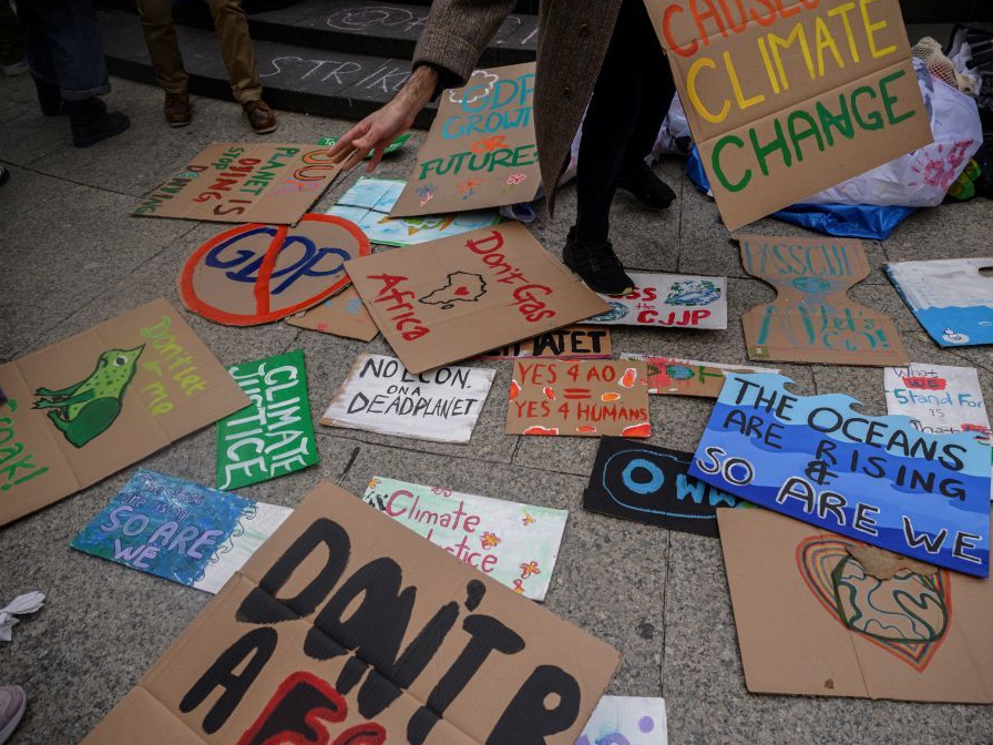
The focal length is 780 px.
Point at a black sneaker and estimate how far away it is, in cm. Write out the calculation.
Location: (596, 266)
Edges: (567, 243), (630, 291)
Size in pixels = √((630 − 567)² + (291 − 243)²) = 79 px
Real size ≈ 24.2 cm
Depth = focal length × real size ÷ size in pixels = 780 × 24.2 ÷ 79 = 238.9 cm
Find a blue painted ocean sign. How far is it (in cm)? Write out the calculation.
Location: (849, 470)
Edges: (709, 420), (988, 520)
Size in pixels = √((988 − 709)² + (520 − 420)²) = 296 px
Real size ≈ 69.4 cm
Depth = focal length × real size ÷ size in pixels = 780 × 69.4 ÷ 296 = 182.9 cm
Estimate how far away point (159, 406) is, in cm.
205.1
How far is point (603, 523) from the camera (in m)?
1.82
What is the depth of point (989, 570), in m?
1.67
